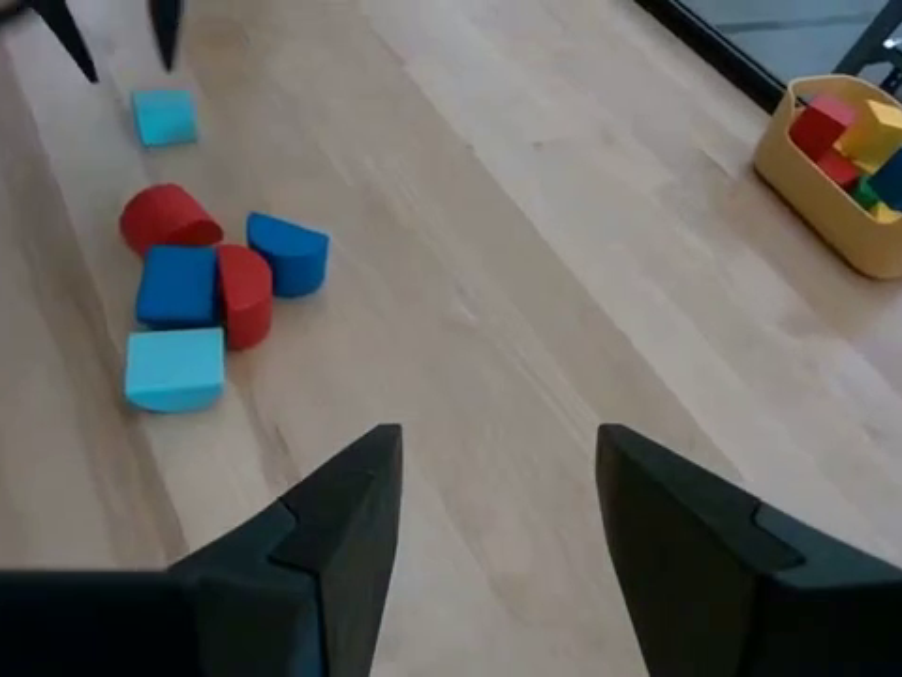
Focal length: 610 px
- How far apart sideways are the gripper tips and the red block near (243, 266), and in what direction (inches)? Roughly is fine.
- 4 in to the left, roughly.
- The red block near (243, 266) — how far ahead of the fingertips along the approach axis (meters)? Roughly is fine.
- 0.16 m ahead.
